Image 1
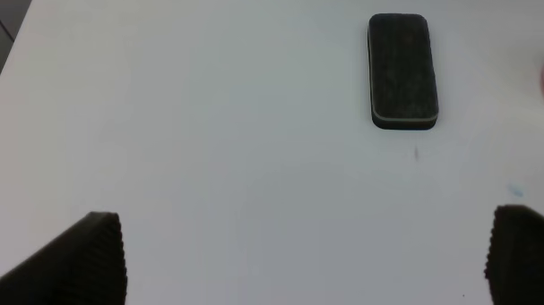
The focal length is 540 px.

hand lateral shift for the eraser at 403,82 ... Right by 87mm.
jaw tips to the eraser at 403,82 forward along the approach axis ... 297mm.
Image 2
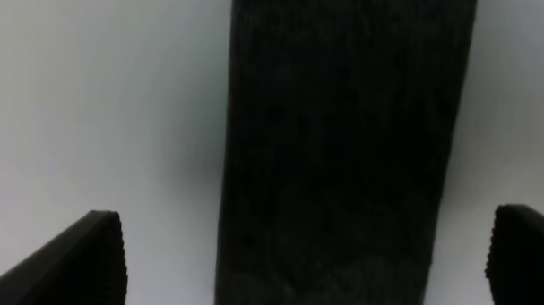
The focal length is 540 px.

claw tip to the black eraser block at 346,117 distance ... 27mm.
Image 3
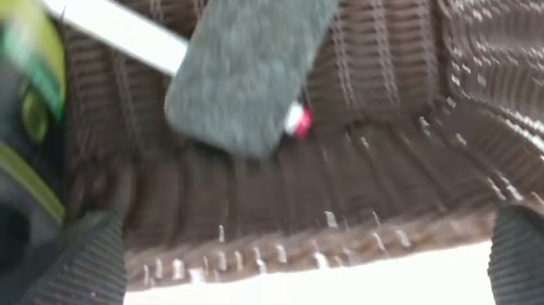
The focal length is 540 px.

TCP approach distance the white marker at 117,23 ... 123mm.
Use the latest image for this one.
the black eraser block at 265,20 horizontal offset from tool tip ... Left by 14mm.
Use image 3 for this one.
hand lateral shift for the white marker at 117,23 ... Left by 76mm.
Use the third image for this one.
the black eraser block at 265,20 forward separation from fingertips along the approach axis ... 117mm.
